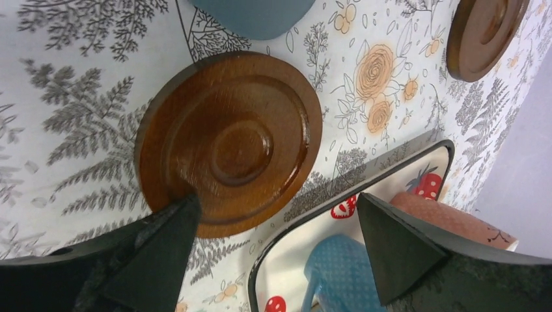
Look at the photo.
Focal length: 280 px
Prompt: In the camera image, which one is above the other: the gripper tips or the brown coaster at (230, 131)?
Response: the brown coaster at (230, 131)

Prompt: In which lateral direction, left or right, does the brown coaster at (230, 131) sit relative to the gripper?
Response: left

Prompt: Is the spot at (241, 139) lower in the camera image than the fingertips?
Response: no

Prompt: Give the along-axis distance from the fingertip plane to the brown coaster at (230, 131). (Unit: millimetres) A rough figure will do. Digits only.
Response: 24

